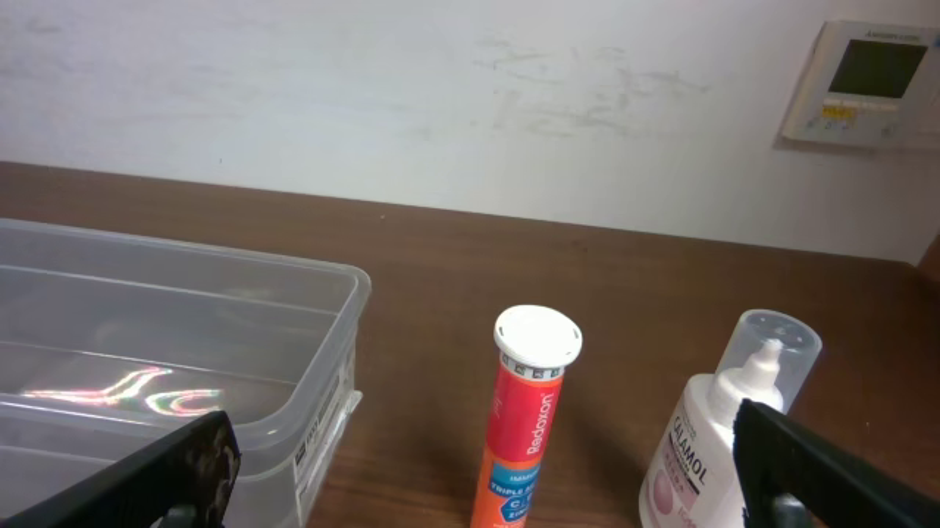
> Which way must you shift to be aligned with the container at 162,330: left or right?
left
> How far in front of the tool tip does the container at 162,330 sit along the gripper's axis, ignoring sideways offset?
0.199 metres
> how far ahead along the gripper direction is the white bottle at 691,492
0.084 metres
> For alignment with the white bottle at 691,492, how should the TCP move sideways and vertically in the tool frame?
right by 0.104 metres and down by 0.117 metres
